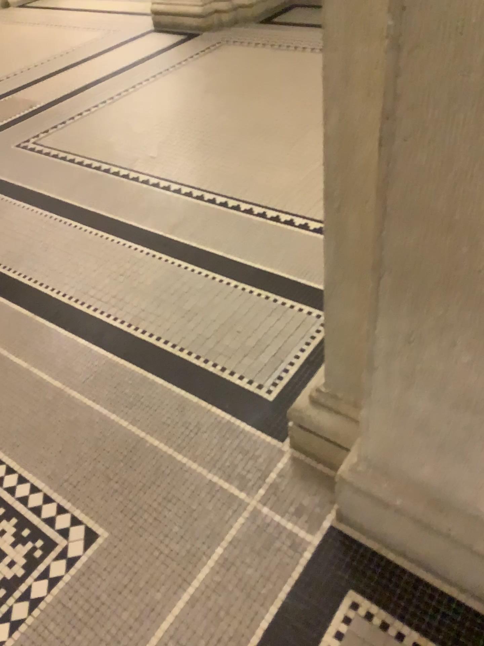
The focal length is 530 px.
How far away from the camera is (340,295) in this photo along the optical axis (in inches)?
48.3

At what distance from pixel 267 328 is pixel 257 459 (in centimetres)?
57

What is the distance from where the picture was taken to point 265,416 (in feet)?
5.67

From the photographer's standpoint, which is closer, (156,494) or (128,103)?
(156,494)

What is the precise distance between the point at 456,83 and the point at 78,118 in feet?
12.6

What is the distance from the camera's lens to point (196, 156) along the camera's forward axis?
10.6 feet

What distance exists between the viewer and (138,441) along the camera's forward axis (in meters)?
1.71

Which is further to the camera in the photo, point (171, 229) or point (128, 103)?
point (128, 103)

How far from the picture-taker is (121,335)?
2.10 metres

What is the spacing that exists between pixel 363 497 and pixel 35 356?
1372 mm

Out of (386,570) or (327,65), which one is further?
(386,570)

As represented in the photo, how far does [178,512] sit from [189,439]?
0.25 meters

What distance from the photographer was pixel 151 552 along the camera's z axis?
4.70 ft

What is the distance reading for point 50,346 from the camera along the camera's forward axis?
211 centimetres

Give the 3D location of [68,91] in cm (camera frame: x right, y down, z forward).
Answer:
(-146, -190, 447)

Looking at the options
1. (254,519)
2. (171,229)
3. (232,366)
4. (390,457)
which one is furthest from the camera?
(171,229)

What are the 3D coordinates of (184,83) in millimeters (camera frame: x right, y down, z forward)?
(-463, -1895, 4309)

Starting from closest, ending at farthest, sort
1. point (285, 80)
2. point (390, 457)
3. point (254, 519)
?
point (390, 457)
point (254, 519)
point (285, 80)

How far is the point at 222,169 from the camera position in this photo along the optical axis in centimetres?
305

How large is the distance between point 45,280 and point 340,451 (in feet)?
5.30

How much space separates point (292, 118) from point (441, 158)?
3.02 m

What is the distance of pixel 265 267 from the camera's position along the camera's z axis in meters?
2.32

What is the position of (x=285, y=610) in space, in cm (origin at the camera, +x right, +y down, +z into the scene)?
(11, 72, 129)
